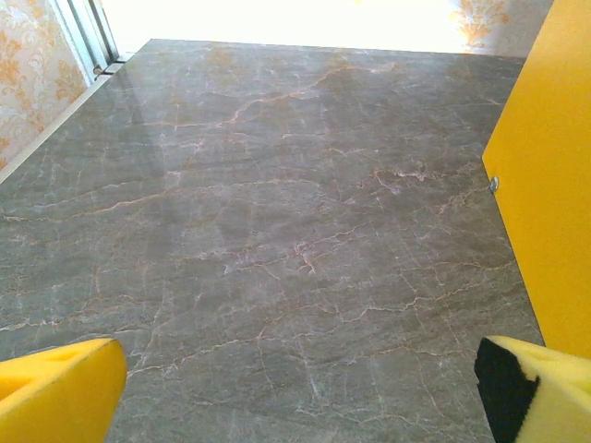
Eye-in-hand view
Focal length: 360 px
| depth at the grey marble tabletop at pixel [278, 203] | 0.24m. |
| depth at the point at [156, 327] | 0.18m. |
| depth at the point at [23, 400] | 0.07m. |
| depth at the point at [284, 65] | 0.38m. |
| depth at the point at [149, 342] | 0.18m. |
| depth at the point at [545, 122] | 0.19m. |
